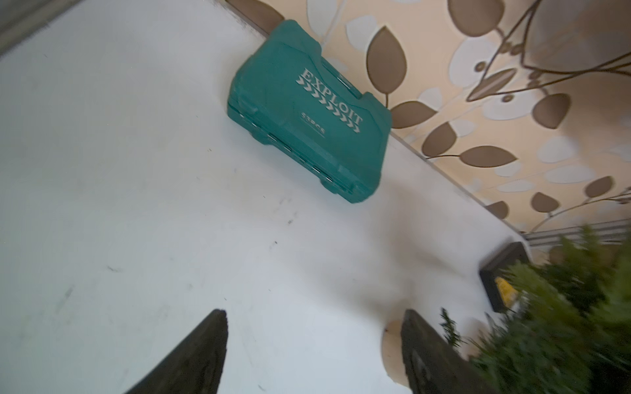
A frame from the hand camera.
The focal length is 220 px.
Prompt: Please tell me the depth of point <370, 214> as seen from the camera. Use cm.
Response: 37.9 centimeters or so.

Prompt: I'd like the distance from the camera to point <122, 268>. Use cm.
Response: Around 20.2 centimeters.

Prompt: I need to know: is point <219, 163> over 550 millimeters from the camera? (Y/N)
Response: N

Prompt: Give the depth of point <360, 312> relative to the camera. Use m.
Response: Looks like 0.315 meters.

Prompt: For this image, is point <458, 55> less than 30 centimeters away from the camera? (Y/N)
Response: N

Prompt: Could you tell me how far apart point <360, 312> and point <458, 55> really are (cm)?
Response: Just about 41.7 centimeters.

